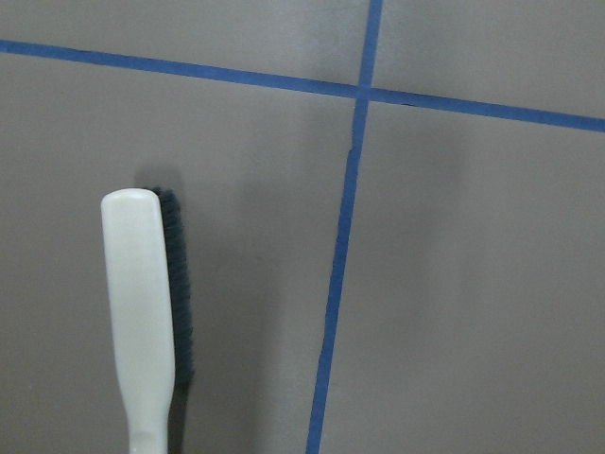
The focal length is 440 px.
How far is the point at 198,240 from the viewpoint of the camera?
0.342 m

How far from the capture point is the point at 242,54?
13.41 inches

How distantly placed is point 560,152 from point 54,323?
0.416 metres

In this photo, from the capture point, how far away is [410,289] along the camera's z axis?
0.337 meters

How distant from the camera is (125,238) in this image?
12.20 inches

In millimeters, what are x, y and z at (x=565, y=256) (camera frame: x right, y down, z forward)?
(201, 24, 334)

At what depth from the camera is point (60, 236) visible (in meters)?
0.345

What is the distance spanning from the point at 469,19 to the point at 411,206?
0.496 ft

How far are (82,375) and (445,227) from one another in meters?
0.306

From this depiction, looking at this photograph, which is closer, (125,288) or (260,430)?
(125,288)

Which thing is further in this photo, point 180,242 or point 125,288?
point 180,242

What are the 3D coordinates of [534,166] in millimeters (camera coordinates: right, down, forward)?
(177, -45, 335)

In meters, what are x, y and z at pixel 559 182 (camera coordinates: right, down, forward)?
(0.196, -0.033, 0.335)

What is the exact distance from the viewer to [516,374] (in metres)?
0.334

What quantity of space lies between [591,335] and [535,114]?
0.174 meters

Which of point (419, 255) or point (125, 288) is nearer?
point (125, 288)

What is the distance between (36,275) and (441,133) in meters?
0.337

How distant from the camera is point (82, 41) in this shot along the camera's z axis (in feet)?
1.127

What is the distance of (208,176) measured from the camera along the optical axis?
34.1 centimetres

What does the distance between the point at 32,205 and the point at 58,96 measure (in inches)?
3.47

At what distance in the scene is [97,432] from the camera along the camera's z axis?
0.342m
